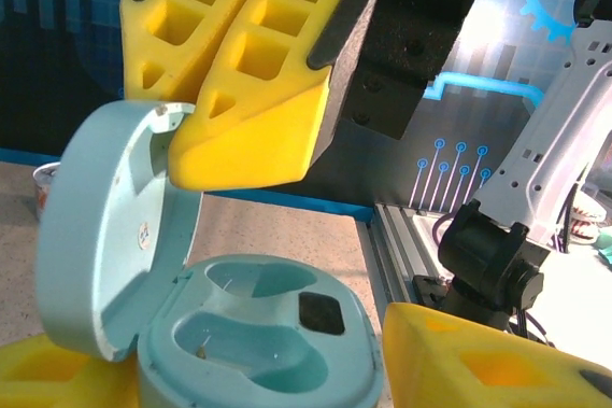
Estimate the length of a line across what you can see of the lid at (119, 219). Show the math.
Actual size ≈ 4.0 cm
Edge pixels: (78, 350), (156, 102)
Size in pixels = √((156 - 78)² + (350 - 102)²) = 260 px
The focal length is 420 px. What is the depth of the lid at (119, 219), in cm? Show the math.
Distance = focal length × actual size / size in pixels = 420 × 4.0 / 260 = 6.5 cm
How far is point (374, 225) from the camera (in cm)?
70.7
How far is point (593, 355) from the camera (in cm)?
46.6
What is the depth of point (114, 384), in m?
0.067
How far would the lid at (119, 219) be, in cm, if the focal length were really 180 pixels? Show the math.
Distance = focal length × actual size / size in pixels = 180 × 4.0 / 260 = 2.8 cm
